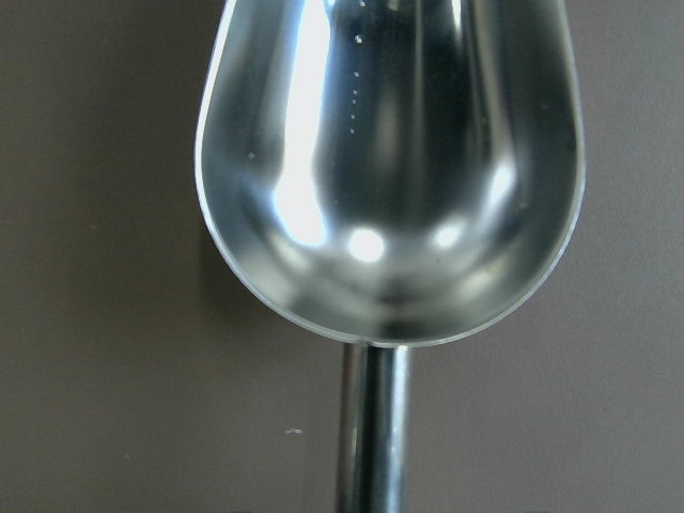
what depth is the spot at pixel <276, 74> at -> roughly 0.131 meters
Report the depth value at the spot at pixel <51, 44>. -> roughly 0.162 meters
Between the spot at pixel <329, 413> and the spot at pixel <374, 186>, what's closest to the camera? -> the spot at pixel <374, 186>
